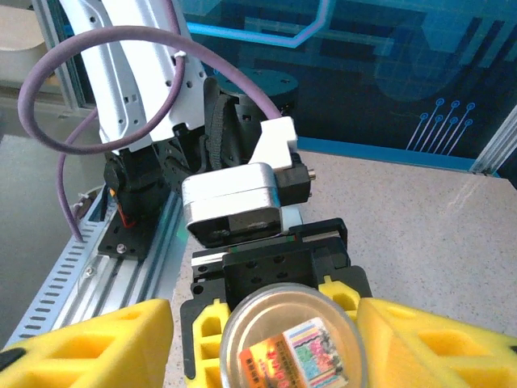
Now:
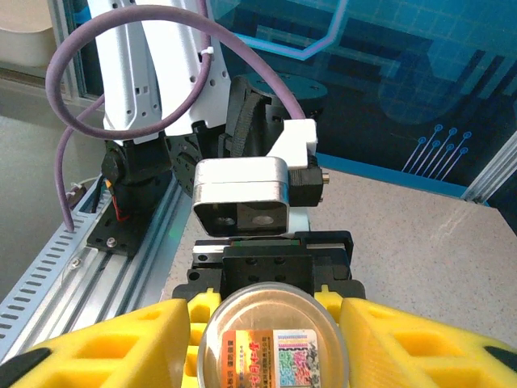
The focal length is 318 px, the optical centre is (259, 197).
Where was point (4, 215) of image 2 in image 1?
[18, 231]
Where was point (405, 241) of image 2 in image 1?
[413, 221]
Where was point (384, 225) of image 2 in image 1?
[389, 207]
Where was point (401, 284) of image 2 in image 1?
[410, 265]
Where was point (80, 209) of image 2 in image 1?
[89, 219]
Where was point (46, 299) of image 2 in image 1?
[65, 308]
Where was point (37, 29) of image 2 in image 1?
[31, 45]
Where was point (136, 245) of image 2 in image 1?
[145, 249]
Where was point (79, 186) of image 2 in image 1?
[86, 196]
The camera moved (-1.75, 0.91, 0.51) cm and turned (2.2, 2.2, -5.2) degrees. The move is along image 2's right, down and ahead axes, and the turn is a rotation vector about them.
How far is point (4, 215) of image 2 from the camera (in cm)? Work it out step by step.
In image 1: (18, 231)
Lens distortion: small
Without the rotation = (18, 231) rotated by (-2.2, -2.2, 5.2) degrees = (-5, 221)
Shift in x = -5 − 4 = -9 px, too small to triangulate
Depth by eye ≈ 45.4 cm
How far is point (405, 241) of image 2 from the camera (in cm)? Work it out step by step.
In image 1: (413, 221)
Lens distortion: small
Without the rotation = (413, 221) rotated by (-2.2, -2.2, 5.2) degrees = (396, 246)
Shift in x = 396 − 405 = -9 px, too small to triangulate
Depth by eye ≈ 60.5 cm
